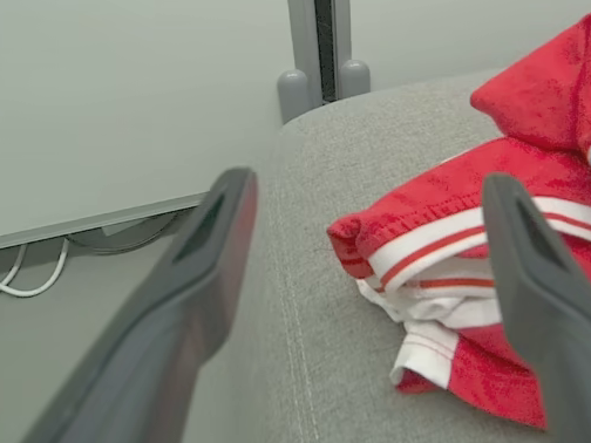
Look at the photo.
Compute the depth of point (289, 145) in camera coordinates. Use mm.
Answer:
Around 420 millimetres
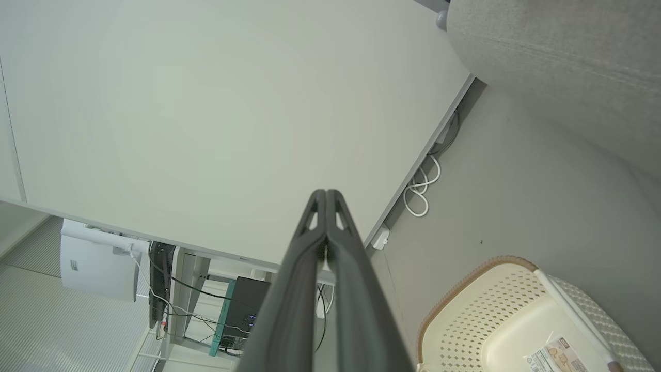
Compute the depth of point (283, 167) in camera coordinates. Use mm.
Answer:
Around 778 millimetres
